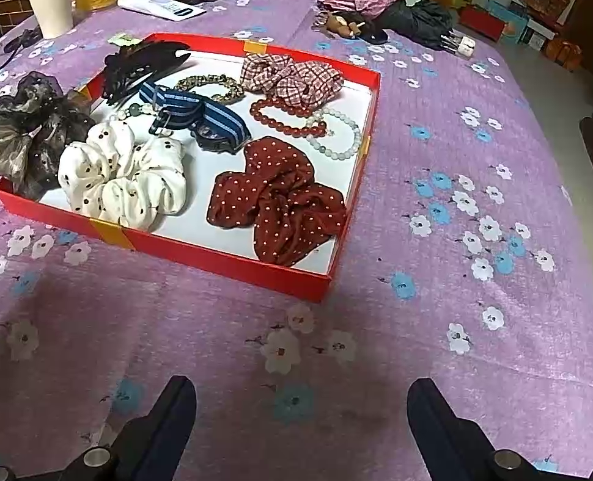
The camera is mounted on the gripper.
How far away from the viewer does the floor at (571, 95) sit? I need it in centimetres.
Somewhere near 244.8cm.
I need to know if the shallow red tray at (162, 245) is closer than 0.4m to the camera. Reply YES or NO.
YES
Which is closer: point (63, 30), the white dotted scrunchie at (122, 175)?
The white dotted scrunchie at (122, 175).
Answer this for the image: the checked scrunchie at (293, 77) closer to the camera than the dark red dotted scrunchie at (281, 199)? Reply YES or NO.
NO
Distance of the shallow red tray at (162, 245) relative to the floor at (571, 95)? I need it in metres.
About 3.573m.
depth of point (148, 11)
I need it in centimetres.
Its depth is about 46.1cm.
